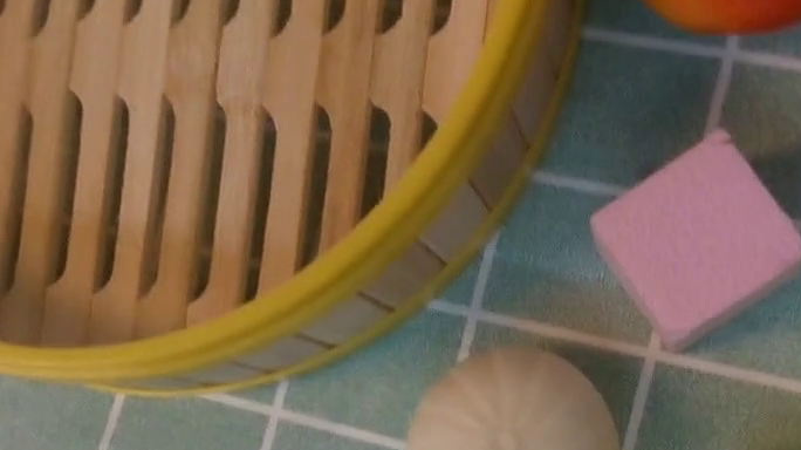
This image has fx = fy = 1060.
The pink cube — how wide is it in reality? 37mm.
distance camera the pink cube 241mm.
